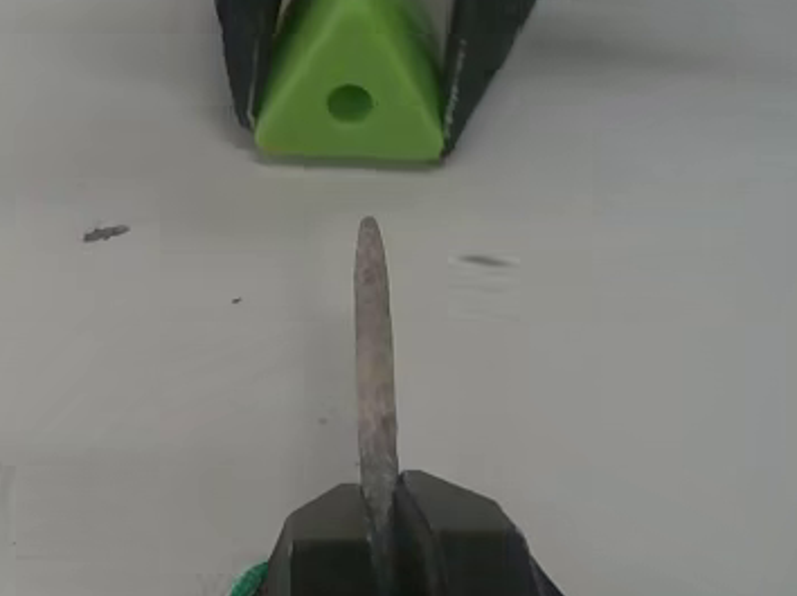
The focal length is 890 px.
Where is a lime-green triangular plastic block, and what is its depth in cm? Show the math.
Location: (352, 93)
Edges: (280, 32), (431, 32)
Size in pixels = 431 - 280 = 151 px
True size: about 2.5 cm
Distance from the camera = focal length * true size / size in pixels = 890 * 2.5 / 151 = 14.7 cm
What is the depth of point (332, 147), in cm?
15.0
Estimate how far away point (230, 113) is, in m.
0.160
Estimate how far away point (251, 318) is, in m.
0.140
